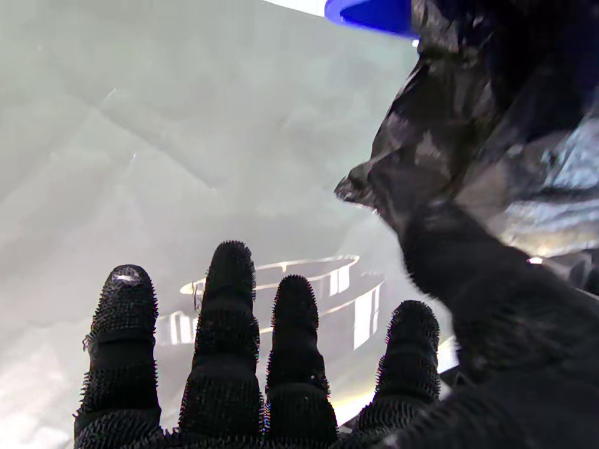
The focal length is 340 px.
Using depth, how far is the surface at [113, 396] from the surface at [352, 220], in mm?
648 mm.
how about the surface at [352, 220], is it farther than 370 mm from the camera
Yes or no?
Yes.
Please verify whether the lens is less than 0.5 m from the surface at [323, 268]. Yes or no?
No.
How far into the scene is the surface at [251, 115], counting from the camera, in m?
0.56 m.
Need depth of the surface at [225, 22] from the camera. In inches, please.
20 in.
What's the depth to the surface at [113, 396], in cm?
9 cm.
